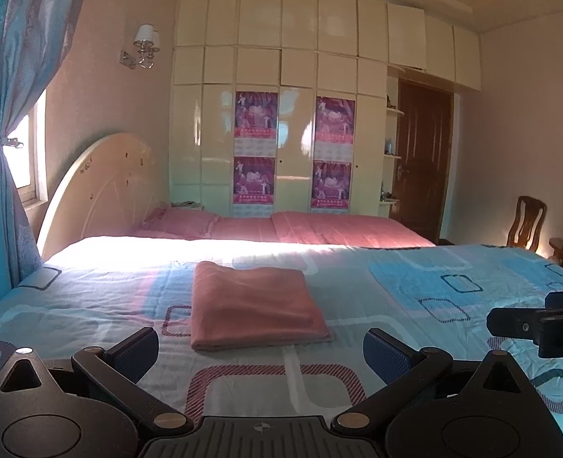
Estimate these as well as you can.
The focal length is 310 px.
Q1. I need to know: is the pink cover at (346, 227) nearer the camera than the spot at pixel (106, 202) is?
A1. No

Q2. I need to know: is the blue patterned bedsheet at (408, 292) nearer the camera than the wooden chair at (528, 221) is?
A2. Yes

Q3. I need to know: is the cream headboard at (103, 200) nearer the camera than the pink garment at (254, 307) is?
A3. No

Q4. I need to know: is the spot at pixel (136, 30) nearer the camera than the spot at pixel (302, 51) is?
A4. Yes

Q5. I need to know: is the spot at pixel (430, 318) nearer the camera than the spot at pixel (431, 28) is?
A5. Yes

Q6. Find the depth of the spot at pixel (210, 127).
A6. 9.0 ft

